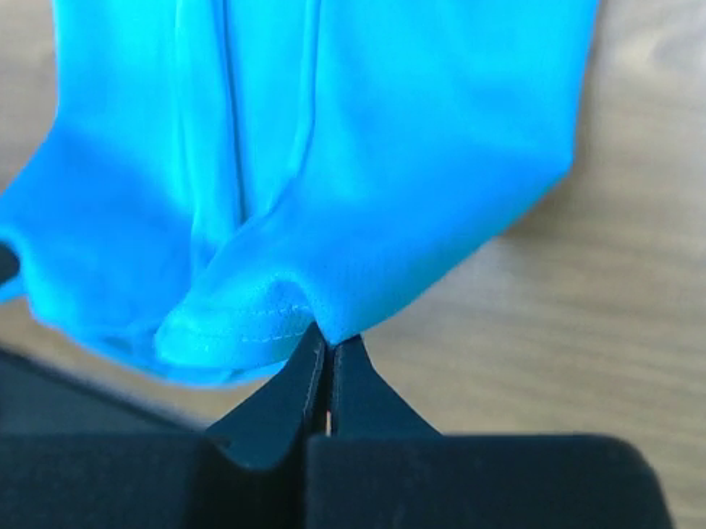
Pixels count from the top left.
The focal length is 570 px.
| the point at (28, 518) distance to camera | 3 cm |
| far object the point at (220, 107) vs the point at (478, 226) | The point at (220, 107) |
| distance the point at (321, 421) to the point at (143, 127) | 20 cm |
